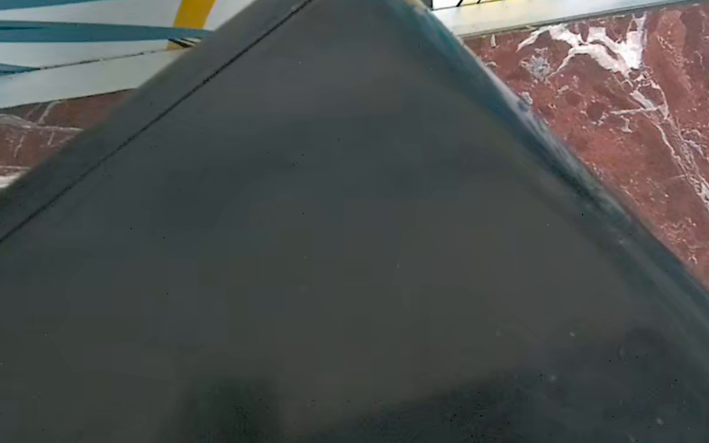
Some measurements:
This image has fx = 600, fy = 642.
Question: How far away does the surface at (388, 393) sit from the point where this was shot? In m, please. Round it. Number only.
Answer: 0.12

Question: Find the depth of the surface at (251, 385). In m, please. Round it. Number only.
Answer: 0.12

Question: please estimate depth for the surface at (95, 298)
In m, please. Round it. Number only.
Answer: 0.12

